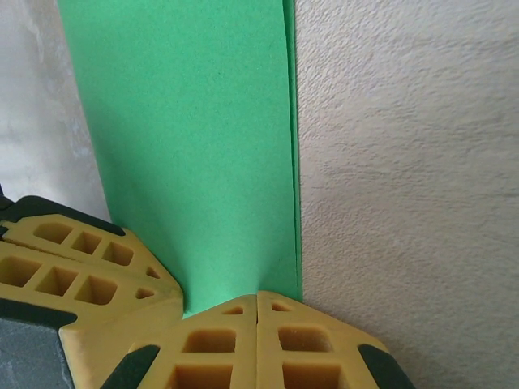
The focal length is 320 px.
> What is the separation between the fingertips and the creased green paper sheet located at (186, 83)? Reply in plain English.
roughly 6.8 centimetres
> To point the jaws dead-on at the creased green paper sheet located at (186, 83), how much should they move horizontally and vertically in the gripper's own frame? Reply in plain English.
You'd move 2.1 centimetres to the left and 6.0 centimetres up.
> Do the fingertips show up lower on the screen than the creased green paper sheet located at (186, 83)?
Yes.
